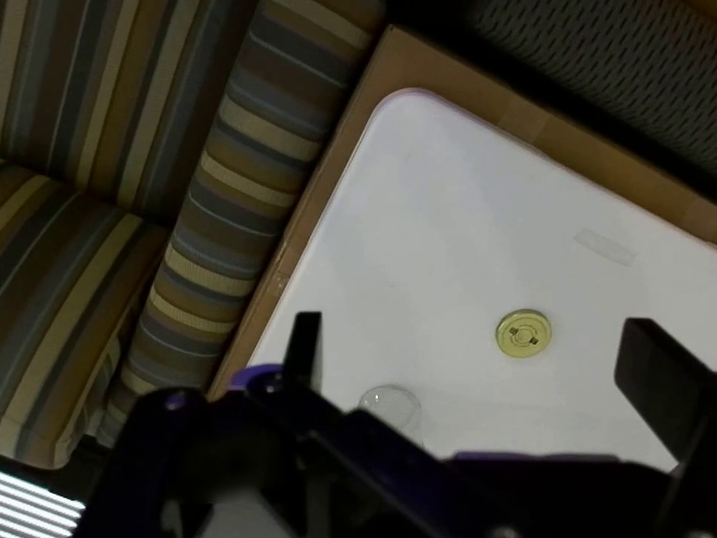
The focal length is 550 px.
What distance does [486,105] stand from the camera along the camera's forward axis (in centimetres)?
59.2

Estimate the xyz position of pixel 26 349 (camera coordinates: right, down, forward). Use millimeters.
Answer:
(-420, 102, 707)

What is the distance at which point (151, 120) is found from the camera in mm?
833

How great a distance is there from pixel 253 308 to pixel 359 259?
173mm

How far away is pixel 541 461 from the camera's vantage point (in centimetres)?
9.6

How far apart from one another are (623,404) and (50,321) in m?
0.765

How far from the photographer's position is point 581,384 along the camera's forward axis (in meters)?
0.711

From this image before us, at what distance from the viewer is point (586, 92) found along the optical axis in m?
0.620

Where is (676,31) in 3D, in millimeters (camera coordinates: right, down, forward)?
(340, -254, 578)

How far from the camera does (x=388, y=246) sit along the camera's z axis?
62.9cm

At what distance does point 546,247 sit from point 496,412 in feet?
0.804

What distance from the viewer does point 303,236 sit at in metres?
0.670

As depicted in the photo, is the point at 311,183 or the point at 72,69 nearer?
the point at 311,183

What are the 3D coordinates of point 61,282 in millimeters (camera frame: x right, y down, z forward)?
(-402, 19, 755)

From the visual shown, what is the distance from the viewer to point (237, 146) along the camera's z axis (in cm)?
64.9

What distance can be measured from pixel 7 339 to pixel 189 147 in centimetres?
36.1

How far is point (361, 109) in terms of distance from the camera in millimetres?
604

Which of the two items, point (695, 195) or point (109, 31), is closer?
point (695, 195)

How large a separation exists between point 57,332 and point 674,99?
804 millimetres

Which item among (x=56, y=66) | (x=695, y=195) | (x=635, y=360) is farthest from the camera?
(x=56, y=66)

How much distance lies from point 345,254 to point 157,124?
0.403 metres

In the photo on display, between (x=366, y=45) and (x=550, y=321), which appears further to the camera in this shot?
(x=550, y=321)

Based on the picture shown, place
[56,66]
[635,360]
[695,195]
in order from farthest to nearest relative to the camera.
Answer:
1. [56,66]
2. [695,195]
3. [635,360]
